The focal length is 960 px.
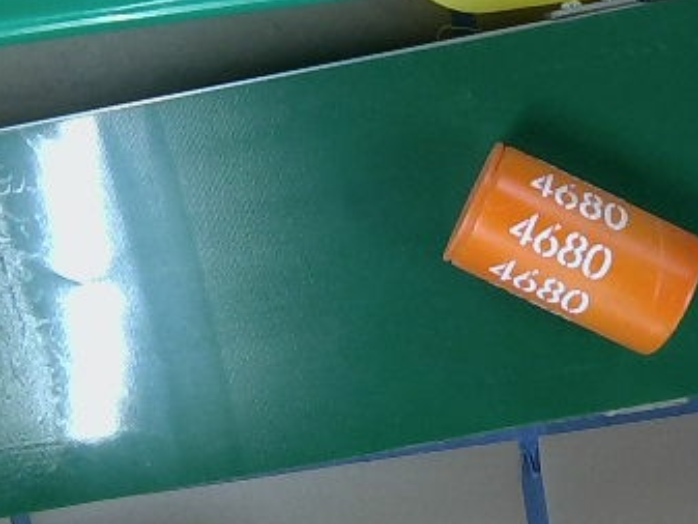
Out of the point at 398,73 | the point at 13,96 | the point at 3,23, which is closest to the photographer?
the point at 398,73

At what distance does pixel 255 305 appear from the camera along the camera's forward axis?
1.222ft

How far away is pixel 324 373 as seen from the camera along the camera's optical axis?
374 mm

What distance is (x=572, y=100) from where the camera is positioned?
0.34 meters

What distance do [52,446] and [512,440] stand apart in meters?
0.20

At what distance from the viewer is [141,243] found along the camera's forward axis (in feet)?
1.23

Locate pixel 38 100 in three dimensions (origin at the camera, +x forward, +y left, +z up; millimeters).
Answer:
(439, 135, 71)

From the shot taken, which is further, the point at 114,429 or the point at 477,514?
the point at 477,514

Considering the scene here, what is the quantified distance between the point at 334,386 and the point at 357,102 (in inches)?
4.28

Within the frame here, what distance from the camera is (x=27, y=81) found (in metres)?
0.44

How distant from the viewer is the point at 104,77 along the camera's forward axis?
1.421ft

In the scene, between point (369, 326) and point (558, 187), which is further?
point (369, 326)

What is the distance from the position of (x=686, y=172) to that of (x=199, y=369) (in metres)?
0.20

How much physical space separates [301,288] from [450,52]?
0.343ft

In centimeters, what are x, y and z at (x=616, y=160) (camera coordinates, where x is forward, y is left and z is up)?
(34.5, -9.8, 3.7)

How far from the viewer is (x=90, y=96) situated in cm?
43.6

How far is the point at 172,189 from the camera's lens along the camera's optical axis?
0.37 meters

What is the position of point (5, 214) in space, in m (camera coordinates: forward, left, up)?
(0.378, 0.128, 0.018)

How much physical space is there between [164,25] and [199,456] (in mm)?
183

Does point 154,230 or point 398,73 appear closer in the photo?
point 398,73

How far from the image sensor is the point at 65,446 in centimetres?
39.3

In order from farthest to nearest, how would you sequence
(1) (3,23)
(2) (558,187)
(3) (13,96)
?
(3) (13,96) → (1) (3,23) → (2) (558,187)

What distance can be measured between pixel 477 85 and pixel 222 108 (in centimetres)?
9.4
